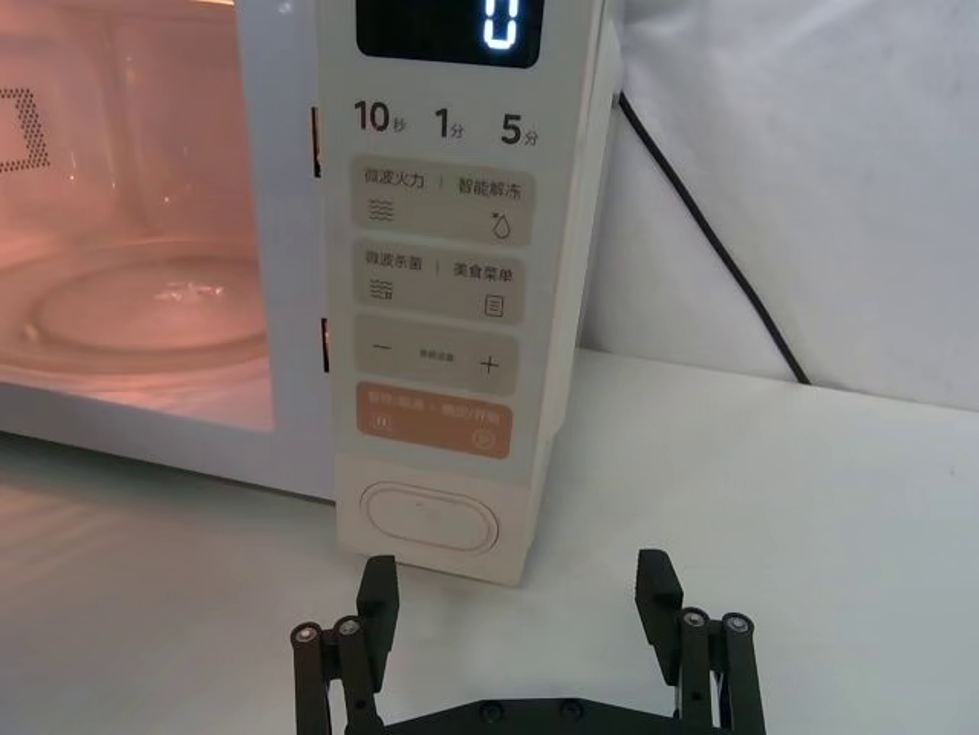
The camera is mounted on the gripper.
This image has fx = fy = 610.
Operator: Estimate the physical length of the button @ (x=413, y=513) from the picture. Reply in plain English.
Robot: I'd guess 5.5 cm.
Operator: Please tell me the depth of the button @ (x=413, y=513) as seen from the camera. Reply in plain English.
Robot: Estimated at 23.7 cm.
